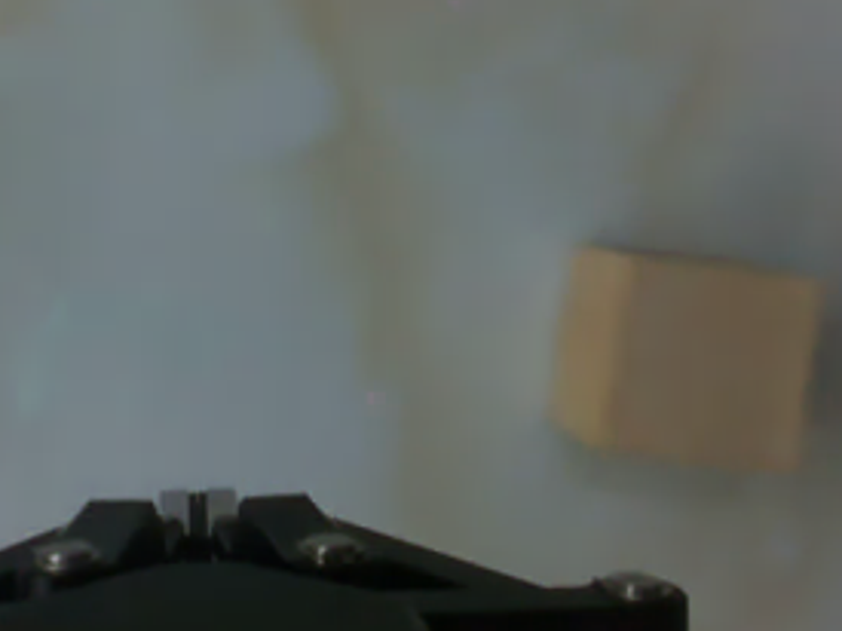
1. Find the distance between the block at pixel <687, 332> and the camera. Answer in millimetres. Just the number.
413
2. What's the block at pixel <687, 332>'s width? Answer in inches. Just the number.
3.0
